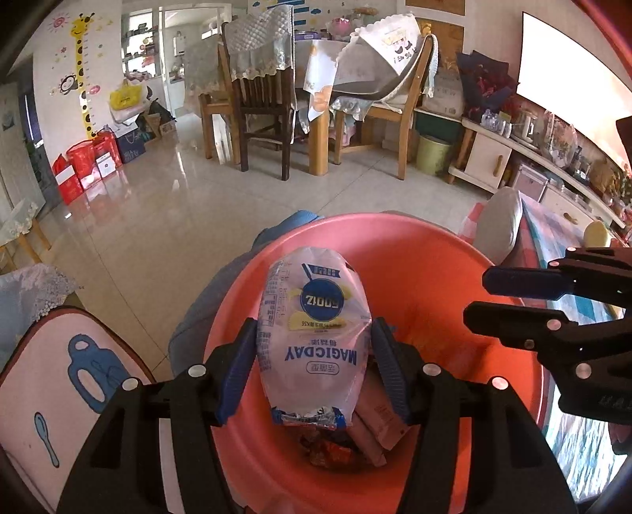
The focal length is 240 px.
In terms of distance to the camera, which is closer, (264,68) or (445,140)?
(264,68)

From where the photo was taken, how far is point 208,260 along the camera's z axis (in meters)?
0.868

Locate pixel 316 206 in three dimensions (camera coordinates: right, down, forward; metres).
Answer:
(-0.008, -0.253, 1.104)

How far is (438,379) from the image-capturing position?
68mm

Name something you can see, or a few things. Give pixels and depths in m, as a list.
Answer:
- puffy white snack bag (314, 336): 0.106 m
- red basin (454, 277): 0.183 m

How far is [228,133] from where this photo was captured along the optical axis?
1.532 meters

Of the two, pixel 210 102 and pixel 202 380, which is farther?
pixel 210 102

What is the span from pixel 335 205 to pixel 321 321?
1.048 m

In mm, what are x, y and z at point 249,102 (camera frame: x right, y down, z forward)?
(-360, -840, 1053)

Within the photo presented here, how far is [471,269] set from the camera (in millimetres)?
170

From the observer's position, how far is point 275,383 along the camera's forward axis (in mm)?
91

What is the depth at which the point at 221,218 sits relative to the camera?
105.2 cm

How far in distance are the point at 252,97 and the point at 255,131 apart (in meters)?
0.264

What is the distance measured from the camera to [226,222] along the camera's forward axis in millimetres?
1028

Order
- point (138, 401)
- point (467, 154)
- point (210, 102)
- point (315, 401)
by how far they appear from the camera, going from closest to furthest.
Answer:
point (138, 401) < point (315, 401) < point (467, 154) < point (210, 102)

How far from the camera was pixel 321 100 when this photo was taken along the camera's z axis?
3.281 ft

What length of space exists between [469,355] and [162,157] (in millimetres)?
2407

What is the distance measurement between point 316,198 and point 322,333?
3.613 ft
